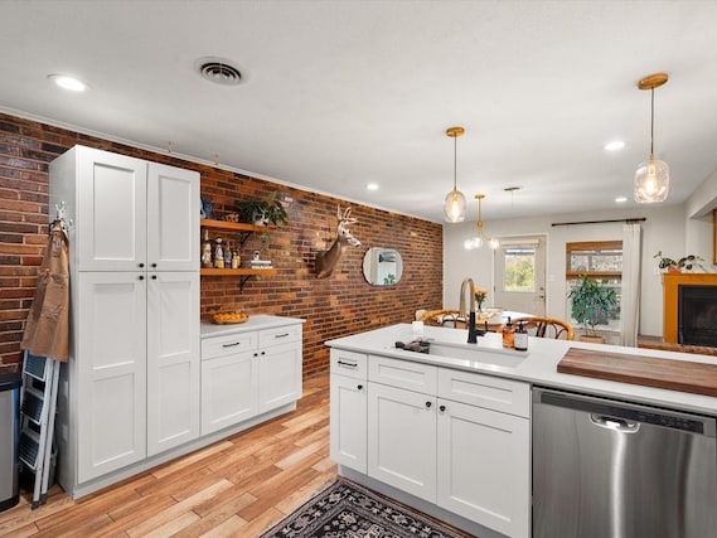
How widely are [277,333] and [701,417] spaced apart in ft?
9.14

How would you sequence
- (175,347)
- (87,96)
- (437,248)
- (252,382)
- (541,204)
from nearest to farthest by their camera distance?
(87,96), (175,347), (252,382), (541,204), (437,248)

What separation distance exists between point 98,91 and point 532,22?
218 centimetres

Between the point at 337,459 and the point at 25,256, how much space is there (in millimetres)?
2355

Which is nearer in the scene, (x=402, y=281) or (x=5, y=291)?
(x=5, y=291)

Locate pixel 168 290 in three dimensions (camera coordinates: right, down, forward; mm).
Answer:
(-1334, 150, 2595)

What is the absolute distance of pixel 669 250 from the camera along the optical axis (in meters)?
5.65

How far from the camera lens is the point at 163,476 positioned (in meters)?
2.47

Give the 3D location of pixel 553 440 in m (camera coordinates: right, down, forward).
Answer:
(0.86, 0.76, 1.63)

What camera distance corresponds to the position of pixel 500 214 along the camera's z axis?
256 inches

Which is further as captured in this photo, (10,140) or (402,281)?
(402,281)

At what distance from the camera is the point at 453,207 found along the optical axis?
258 cm

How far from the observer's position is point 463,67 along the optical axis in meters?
1.78

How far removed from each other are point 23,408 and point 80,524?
897 mm

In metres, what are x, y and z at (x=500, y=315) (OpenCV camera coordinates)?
(1.90, 0.62, 4.92)

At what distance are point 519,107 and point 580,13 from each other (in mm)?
850

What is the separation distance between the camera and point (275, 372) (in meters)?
3.30

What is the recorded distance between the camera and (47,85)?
196 centimetres

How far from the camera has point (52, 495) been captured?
224 cm

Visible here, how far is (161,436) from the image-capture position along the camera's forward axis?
2558 millimetres

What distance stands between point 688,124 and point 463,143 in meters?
1.45

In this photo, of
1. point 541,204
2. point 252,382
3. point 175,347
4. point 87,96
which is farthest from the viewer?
point 541,204

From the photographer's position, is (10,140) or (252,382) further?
(252,382)
